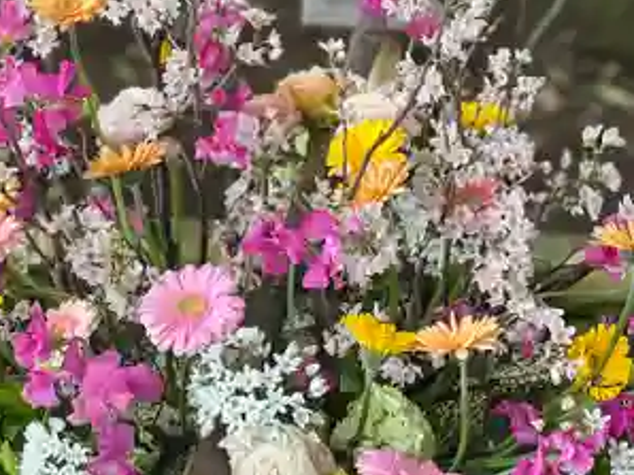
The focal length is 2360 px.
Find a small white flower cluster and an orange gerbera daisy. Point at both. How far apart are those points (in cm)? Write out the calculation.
Small white flower cluster: pixel (252, 386), depth ≈ 179.8 cm
Orange gerbera daisy: pixel (458, 337), depth ≈ 175.0 cm
Offset across the image ≈ 15.9 cm
Depth offset = 179.8 - 175.0 = 4.8 cm
Total distance = √(offset across the image² + depth offset²) = √(15.9² + 4.8²) = 16.6 cm
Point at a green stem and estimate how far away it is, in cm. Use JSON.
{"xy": [462, 416], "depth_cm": 182.3}
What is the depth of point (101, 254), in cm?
186.9
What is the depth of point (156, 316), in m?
1.758
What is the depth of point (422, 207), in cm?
184.9
